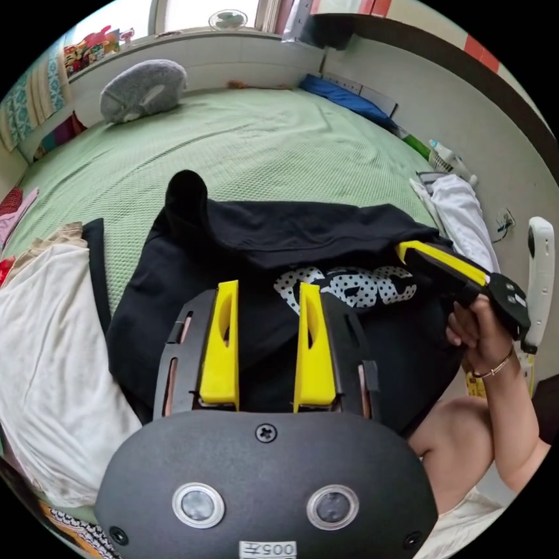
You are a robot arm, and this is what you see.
<question>Which is the closer of the two, point x=432, y=317 or point x=170, y=236?</question>
<answer>point x=170, y=236</answer>
<question>Which is the closer of the two, point x=229, y=176 or point x=288, y=248?</question>
<answer>point x=288, y=248</answer>
<question>Which is the closer of the two, point x=315, y=138 or point x=133, y=397?</question>
<answer>point x=133, y=397</answer>
<question>Can you tell how far point x=341, y=399 is from the camera? Answer in centimetres. Leave out the unit.</question>
<answer>5.9</answer>
